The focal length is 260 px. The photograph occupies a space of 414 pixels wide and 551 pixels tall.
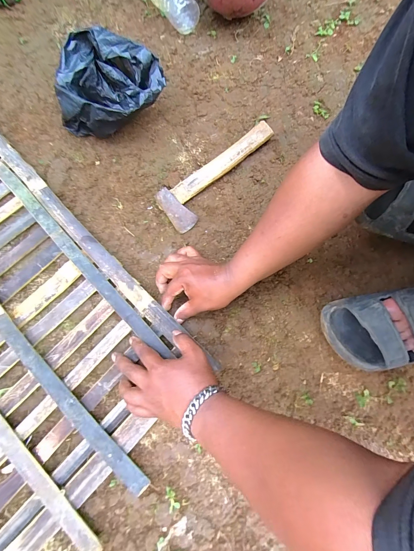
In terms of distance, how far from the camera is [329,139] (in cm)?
26.1

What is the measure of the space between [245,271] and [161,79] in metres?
0.395

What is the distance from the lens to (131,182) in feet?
1.620

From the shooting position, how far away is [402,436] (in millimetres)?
457

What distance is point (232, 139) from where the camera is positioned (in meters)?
0.505

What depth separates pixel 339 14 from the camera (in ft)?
1.863

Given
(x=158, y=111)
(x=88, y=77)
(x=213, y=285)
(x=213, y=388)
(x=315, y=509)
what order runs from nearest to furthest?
(x=315, y=509)
(x=213, y=388)
(x=213, y=285)
(x=88, y=77)
(x=158, y=111)

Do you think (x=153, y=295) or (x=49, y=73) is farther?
(x=49, y=73)

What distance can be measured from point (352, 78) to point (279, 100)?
7.02 inches

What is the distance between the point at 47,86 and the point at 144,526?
836mm

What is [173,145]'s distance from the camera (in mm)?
507

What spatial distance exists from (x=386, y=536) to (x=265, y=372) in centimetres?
29.1

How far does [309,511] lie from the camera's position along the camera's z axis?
199 mm

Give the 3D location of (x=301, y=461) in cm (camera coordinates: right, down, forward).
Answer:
(7.2, 14.0, 22.1)

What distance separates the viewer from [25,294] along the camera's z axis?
46.2 cm

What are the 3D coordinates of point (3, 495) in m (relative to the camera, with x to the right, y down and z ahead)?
(-0.290, 0.307, 0.406)

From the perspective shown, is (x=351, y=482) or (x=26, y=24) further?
(x=26, y=24)

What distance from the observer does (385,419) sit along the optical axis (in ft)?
1.516

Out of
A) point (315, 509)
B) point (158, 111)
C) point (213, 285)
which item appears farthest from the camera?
point (158, 111)

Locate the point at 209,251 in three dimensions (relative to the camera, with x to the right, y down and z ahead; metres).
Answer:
(0.004, -0.050, 0.484)

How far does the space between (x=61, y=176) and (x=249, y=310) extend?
17.60 inches

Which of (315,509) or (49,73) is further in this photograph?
(49,73)

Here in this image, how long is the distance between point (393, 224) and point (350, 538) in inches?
16.41
